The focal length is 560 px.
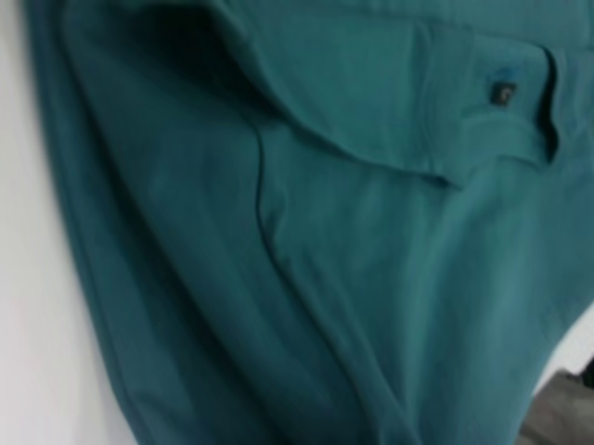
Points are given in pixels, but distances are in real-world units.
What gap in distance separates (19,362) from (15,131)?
0.199 ft

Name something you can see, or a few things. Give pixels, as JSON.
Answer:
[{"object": "shirt", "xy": [371, 278]}]

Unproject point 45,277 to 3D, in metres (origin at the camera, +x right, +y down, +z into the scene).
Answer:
(-0.067, 0.014, 0.155)

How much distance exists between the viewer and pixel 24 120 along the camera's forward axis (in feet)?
0.497

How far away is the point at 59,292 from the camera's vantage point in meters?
0.158

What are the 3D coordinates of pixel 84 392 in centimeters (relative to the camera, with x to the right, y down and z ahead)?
(-5.9, 4.7, 16.2)

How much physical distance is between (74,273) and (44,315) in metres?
0.014

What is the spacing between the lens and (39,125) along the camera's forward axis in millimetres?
154

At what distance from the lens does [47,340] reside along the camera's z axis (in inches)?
6.10

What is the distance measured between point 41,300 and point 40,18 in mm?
77

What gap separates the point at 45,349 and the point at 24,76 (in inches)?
2.90

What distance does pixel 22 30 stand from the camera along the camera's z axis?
5.96 inches

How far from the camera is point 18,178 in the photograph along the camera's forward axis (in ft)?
0.492

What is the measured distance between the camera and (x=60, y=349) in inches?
6.20

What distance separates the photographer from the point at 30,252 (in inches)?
5.98
